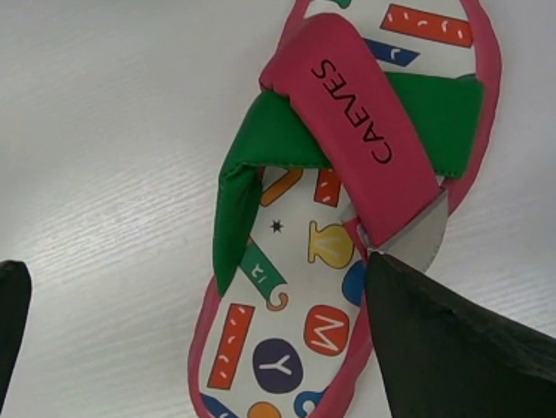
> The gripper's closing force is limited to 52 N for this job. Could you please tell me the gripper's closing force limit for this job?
The gripper's closing force limit is 52 N.
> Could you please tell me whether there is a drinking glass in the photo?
No, there is no drinking glass in the photo.
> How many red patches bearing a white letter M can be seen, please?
There is one red patch bearing a white letter M.
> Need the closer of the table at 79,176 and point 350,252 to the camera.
point 350,252
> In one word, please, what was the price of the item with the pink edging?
Unknown
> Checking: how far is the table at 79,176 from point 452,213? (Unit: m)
0.203 m
